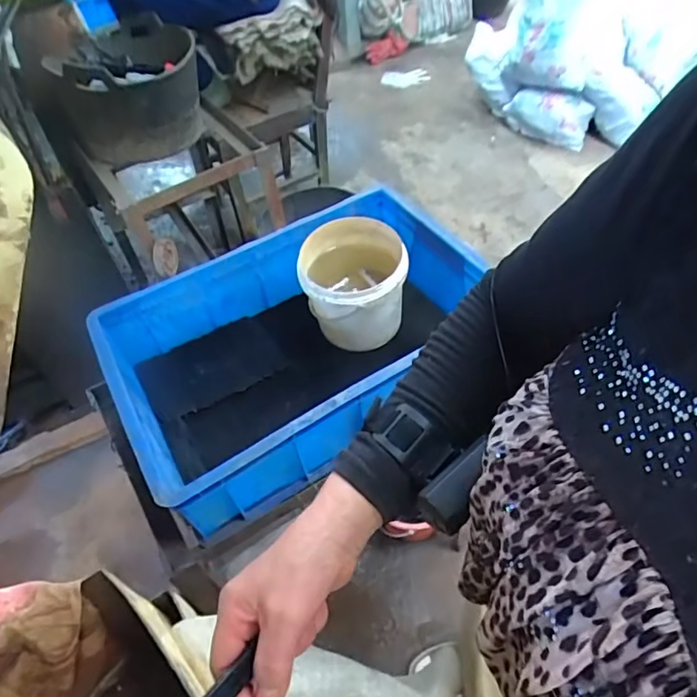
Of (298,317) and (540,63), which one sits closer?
(298,317)

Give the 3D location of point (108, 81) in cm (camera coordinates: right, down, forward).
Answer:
(-51.0, -56.7, 114.1)

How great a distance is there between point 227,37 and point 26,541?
1.59 meters

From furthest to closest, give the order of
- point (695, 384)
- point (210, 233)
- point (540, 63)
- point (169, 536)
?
point (540, 63) → point (210, 233) → point (169, 536) → point (695, 384)

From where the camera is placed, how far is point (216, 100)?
1810mm

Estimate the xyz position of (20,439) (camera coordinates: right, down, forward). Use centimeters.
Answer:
(-91.5, 25.5, 149.8)

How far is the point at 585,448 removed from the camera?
9.91 inches

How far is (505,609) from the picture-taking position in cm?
26.9

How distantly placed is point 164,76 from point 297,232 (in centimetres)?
63.3

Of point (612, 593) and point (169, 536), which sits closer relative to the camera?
point (612, 593)

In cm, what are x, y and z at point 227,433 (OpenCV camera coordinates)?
(-17.3, 12.2, 76.9)

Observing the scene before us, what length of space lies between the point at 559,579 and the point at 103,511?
139.0 centimetres

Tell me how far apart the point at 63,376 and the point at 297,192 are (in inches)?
39.43

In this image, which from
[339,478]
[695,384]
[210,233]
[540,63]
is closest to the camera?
[695,384]

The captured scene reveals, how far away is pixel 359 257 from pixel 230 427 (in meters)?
0.34

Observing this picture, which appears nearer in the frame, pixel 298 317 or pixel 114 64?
pixel 298 317

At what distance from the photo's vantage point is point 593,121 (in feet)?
8.25

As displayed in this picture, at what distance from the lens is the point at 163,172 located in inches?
95.02

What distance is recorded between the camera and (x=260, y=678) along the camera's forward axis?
32.1cm

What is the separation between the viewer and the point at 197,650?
50.7cm

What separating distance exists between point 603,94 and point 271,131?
62.17 inches

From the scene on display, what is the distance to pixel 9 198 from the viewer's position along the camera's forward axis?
38.65 inches

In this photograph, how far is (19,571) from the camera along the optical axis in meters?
1.39
